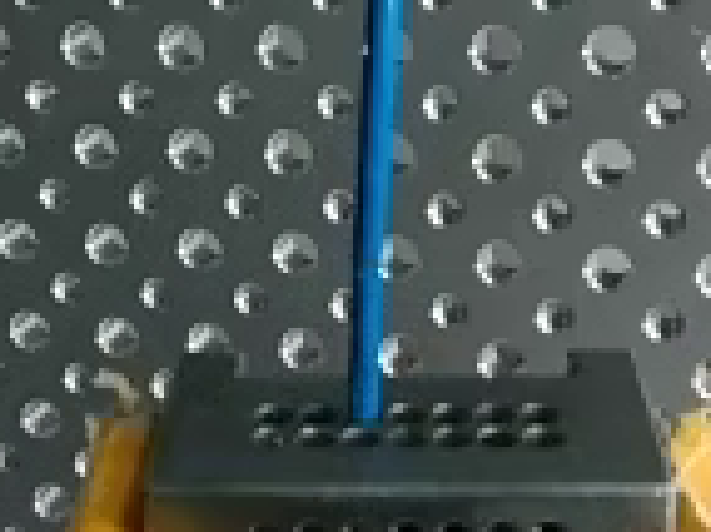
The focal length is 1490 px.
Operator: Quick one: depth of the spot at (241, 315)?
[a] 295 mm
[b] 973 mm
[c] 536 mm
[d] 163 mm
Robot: [a]
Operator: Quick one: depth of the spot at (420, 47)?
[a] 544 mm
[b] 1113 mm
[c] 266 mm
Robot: [c]
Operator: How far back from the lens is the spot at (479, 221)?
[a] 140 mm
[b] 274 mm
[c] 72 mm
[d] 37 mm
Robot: [b]
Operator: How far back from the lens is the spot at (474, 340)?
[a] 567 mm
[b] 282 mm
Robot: [b]
